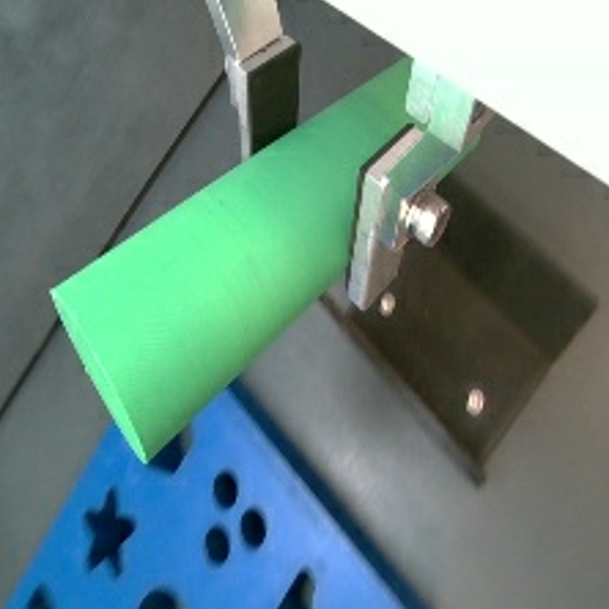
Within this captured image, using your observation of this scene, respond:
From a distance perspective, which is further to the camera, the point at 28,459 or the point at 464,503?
the point at 28,459

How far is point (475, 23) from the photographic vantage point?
0.219 feet

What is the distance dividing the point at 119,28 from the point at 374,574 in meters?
0.374

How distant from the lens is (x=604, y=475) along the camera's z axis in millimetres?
262

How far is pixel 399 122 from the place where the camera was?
161mm

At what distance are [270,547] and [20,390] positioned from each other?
30.3 centimetres

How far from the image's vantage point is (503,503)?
0.900ft

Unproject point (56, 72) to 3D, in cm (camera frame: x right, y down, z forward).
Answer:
(-21.0, -14.8, 35.5)

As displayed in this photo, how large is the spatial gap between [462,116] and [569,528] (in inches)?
9.49

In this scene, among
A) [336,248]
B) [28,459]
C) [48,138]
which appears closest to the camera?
[336,248]

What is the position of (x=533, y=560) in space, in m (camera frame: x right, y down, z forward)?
(0.140, 0.118, 0.264)

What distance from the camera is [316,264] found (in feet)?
0.443

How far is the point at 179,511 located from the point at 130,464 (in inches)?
1.90

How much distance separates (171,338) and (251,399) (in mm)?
223

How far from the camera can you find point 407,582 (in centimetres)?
28.0

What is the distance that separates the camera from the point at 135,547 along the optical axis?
28.8cm

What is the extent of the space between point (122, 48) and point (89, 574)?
0.320 metres

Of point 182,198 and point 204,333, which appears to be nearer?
point 204,333

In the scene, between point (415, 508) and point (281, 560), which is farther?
point (415, 508)

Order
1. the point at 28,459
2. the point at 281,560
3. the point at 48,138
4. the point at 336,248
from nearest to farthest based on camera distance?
the point at 336,248 < the point at 281,560 < the point at 48,138 < the point at 28,459

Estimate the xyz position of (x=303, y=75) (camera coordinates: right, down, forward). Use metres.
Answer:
(-0.001, -0.151, 0.379)

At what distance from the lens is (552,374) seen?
280 millimetres

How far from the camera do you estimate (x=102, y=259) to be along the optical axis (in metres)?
0.113
